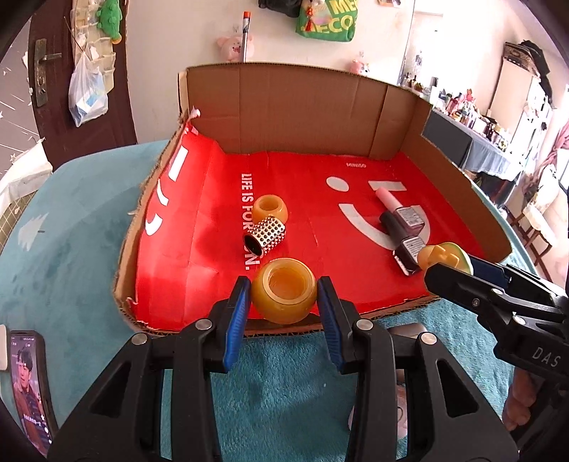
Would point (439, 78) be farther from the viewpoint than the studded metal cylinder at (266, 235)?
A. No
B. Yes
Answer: B. Yes
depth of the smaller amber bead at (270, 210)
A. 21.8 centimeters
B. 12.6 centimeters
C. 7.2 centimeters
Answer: A. 21.8 centimeters
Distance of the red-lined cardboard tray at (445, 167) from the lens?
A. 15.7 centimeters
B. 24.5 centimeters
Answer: B. 24.5 centimeters
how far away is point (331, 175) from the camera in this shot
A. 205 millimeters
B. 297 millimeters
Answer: B. 297 millimeters
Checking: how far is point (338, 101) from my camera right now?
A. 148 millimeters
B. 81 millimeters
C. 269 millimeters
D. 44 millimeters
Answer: C. 269 millimeters
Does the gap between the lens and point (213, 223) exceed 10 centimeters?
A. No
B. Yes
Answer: B. Yes
